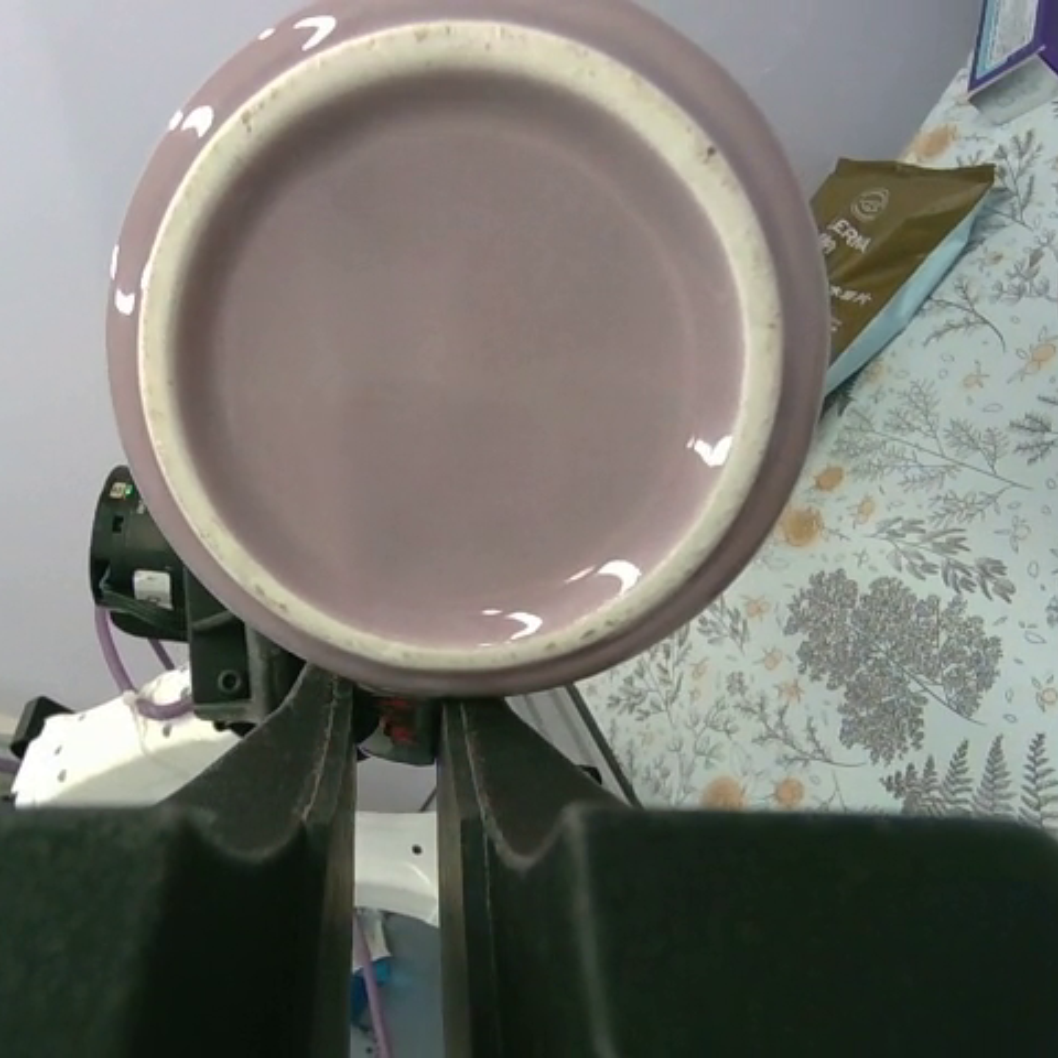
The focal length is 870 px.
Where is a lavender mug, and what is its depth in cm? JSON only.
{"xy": [468, 307], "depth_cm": 9.2}
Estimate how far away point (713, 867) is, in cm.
3.3
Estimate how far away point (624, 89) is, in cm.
8.3
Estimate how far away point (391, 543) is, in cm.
10.2
